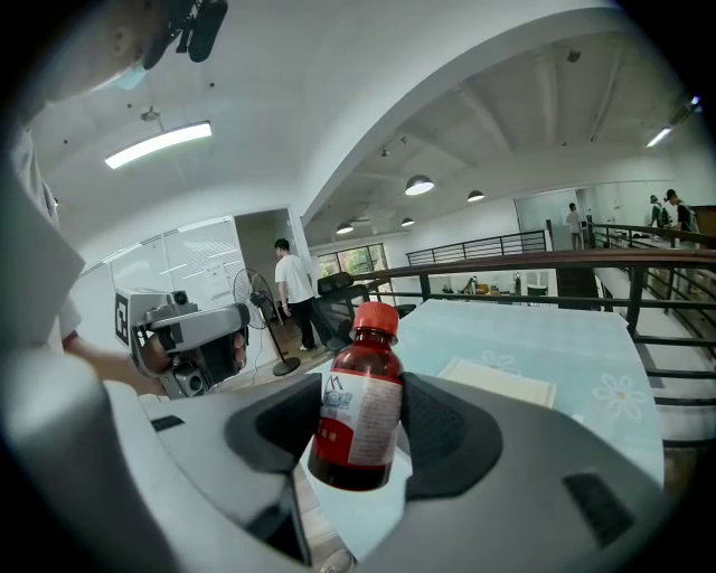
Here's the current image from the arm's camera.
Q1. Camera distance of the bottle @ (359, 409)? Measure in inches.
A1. 3.4 in

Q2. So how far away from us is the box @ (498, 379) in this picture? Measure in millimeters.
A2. 281 mm

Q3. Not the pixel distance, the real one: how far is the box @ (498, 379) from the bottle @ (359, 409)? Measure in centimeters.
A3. 38.2 cm

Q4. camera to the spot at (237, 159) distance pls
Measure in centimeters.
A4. 196.8 cm

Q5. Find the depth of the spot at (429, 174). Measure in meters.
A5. 4.360 m

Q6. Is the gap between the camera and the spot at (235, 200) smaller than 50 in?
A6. no

